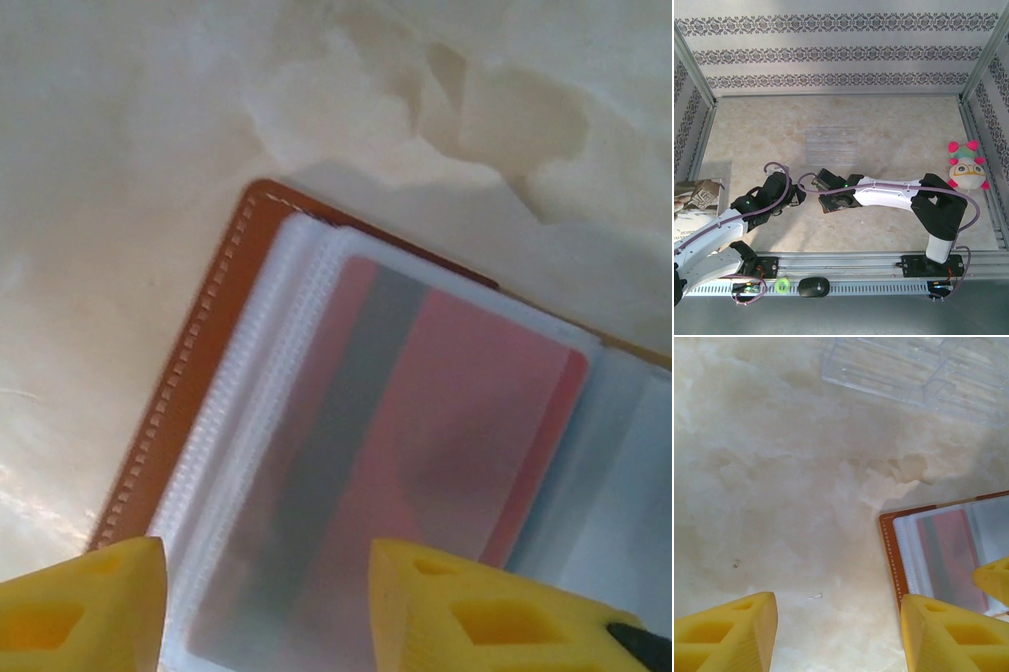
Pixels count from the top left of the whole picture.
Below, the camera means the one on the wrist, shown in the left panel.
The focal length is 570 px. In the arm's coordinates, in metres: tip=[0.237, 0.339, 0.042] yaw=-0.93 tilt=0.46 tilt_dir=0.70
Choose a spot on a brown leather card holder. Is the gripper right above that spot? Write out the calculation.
Brown leather card holder: pixel (181, 378)
Where the gripper would land: (271, 527)
Offset right in the picture ~ -0.019 m
Offset up in the picture ~ 0.031 m
Picture right, in the arm's axes = (cos(yaw), sin(yaw)) = (cos(-0.93), sin(-0.93)) = (0.598, -0.802)
Picture up, in the arm's axes = (-sin(yaw), cos(yaw)) = (0.802, 0.598)
Move = offset right * picture right + offset up * picture up = -0.019 * (0.598, -0.802) + 0.031 * (0.802, 0.598) = (0.014, 0.034) m
New position = tip + move = (0.237, 0.339) + (0.014, 0.034) = (0.251, 0.373) m
Length of the move = sqrt(0.014**2 + 0.034**2) = 0.037 m
Lined up (within 0.02 m)? 0.037 >= 0.02, so no
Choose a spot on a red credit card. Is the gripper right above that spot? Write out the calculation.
Red credit card: pixel (454, 419)
Where the gripper would land: (271, 527)
Offset right in the picture ~ 0.037 m
Offset up in the picture ~ 0.022 m
Picture right, in the arm's axes = (cos(yaw), sin(yaw)) = (cos(-0.93), sin(-0.93)) = (0.598, -0.802)
Picture up, in the arm's axes = (-sin(yaw), cos(yaw)) = (0.802, 0.598)
Move = offset right * picture right + offset up * picture up = 0.037 * (0.598, -0.802) + 0.022 * (0.802, 0.598) = (0.040, -0.017) m
New position = tip + move = (0.237, 0.339) + (0.040, -0.017) = (0.277, 0.322) m
Length of the move = sqrt(0.040**2 + (-0.017)**2) = 0.043 m
Lined up (within 0.02 m)? 0.043 >= 0.02, so no
